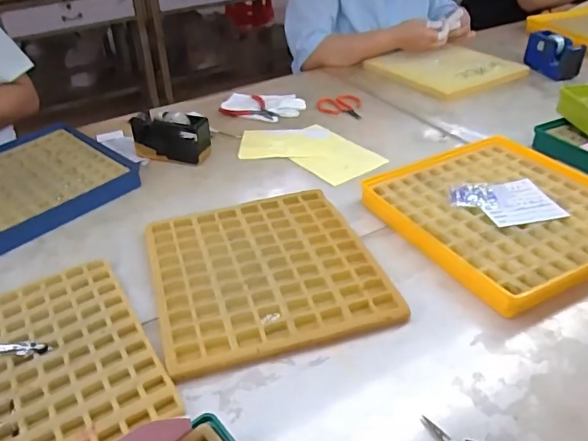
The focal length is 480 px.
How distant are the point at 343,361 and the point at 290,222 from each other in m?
0.226

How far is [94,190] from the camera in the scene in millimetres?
733

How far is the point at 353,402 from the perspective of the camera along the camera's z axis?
17.75 inches

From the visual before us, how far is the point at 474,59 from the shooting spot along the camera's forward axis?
1.135 metres

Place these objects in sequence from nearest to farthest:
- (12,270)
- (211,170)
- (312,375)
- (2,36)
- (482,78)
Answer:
(312,375), (12,270), (211,170), (2,36), (482,78)

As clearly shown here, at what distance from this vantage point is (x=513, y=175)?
2.372 feet

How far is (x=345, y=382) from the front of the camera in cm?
46.7

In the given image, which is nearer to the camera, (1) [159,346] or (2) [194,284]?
(1) [159,346]

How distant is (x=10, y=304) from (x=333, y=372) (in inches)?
14.76

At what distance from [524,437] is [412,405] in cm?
9.2

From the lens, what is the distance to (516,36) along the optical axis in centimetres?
133.0

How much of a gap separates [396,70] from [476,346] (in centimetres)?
78.2

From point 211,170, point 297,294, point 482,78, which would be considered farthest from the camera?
point 482,78

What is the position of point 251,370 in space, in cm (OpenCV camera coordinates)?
(-4.3, 14.9, 47.7)

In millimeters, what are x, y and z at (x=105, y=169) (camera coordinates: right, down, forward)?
(-310, -84, 776)

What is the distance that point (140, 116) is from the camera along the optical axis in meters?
0.832

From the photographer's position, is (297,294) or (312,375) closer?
(312,375)

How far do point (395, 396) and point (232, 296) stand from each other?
0.661 feet

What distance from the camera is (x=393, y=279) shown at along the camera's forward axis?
57.4 centimetres

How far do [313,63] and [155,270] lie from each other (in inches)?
30.74

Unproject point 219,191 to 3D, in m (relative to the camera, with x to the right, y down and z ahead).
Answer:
(-0.118, -0.046, 0.758)

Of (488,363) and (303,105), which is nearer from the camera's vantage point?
(488,363)

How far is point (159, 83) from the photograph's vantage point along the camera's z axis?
258.2 centimetres
